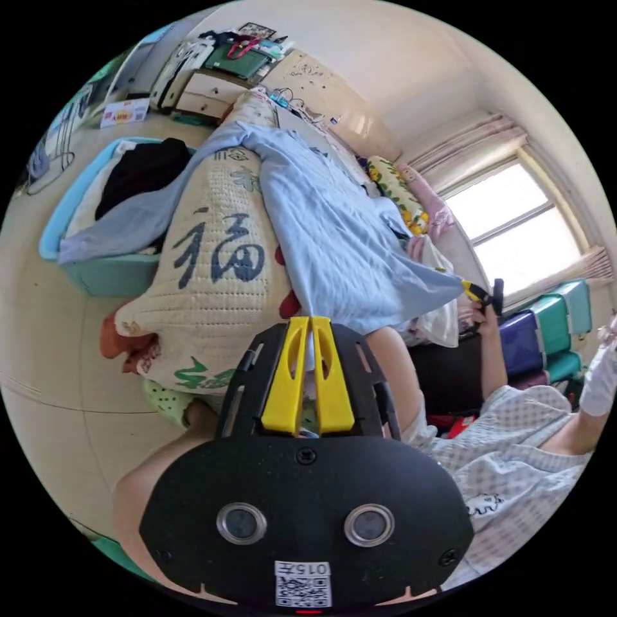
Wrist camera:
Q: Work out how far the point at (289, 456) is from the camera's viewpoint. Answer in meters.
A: 0.045
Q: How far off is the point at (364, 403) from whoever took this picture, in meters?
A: 0.066
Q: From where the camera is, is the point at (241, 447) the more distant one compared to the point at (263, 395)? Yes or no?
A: No
